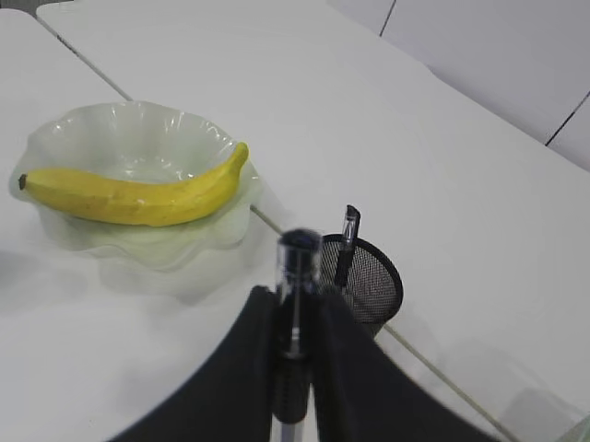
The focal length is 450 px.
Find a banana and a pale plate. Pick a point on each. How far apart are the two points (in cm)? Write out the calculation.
Banana: pixel (87, 195), depth ≈ 40.4 cm
Pale plate: pixel (132, 140), depth ≈ 49.7 cm
Gap in the image plane ≈ 6.2 cm
Depth gap = 49.7 − 40.4 = 9.3 cm
Distance = √(gap in the image plane² + depth gap²) = √(6.2² + 9.3²) = 11.2 cm
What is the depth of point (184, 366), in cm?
36.6
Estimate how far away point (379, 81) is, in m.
0.838
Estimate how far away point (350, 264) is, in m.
0.377
